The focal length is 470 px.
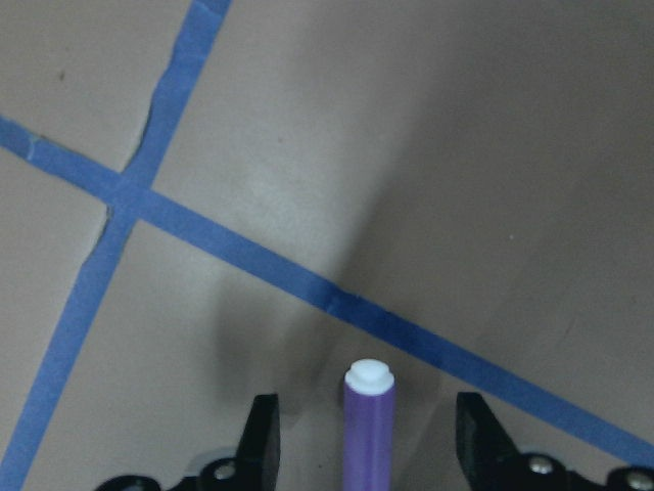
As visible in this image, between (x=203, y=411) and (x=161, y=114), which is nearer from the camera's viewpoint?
(x=161, y=114)

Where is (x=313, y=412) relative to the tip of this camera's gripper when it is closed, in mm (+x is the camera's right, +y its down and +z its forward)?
(-18, -2, 0)

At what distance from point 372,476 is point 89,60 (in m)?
0.154

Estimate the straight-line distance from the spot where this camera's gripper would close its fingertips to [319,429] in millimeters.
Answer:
17

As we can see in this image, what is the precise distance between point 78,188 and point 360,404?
4.30 inches

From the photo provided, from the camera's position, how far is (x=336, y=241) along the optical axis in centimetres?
14.7

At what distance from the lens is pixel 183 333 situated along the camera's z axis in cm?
15.5

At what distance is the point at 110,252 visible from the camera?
0.149 metres

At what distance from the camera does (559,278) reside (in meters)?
0.148

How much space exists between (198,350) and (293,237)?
5.0cm

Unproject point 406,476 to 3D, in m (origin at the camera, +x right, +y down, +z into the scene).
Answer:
(0.027, 0.080, 0.166)

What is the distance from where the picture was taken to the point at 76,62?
136 millimetres

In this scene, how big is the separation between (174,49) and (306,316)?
0.088m

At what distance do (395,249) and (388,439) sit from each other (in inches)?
2.44

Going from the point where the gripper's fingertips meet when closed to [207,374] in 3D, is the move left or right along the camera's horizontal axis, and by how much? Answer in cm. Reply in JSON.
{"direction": "left", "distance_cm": 5.3}

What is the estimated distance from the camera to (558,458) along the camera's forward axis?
162mm

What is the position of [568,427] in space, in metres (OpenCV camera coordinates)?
(0.081, 0.061, 0.160)

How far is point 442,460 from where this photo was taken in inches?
6.46

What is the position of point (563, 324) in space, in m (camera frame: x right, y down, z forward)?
(0.075, 0.025, 0.151)

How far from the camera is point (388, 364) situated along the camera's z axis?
156mm

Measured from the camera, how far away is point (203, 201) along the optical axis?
0.145m

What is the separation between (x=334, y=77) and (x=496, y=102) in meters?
0.047

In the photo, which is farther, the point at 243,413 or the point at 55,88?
the point at 243,413

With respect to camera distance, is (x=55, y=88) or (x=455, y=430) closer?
(x=55, y=88)
